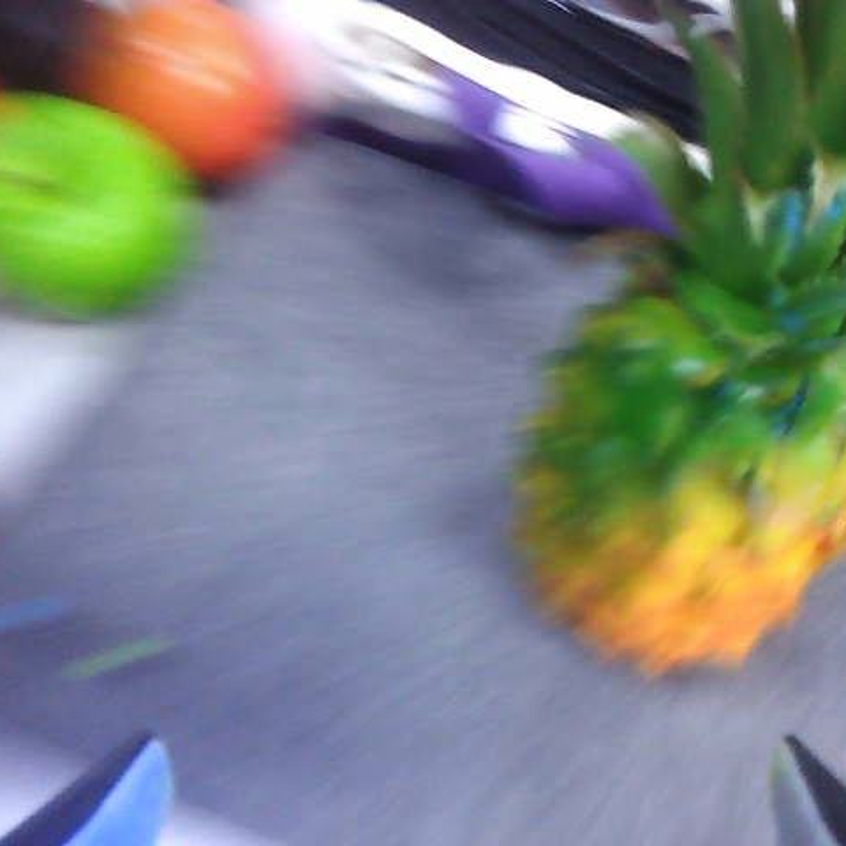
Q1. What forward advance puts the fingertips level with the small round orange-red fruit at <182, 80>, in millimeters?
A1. 287 millimeters.

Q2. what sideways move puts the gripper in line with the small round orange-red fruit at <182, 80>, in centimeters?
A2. 13.9 centimeters left.

